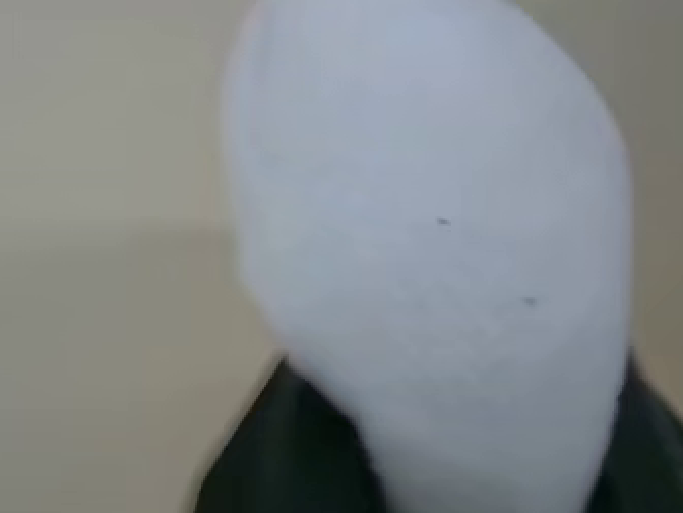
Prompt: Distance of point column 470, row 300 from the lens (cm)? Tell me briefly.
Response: The depth is 6.1cm.

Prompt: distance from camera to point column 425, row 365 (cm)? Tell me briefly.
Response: About 6.0cm.

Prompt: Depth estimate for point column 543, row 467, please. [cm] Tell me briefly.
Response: Point column 543, row 467 sits about 5.7cm away.

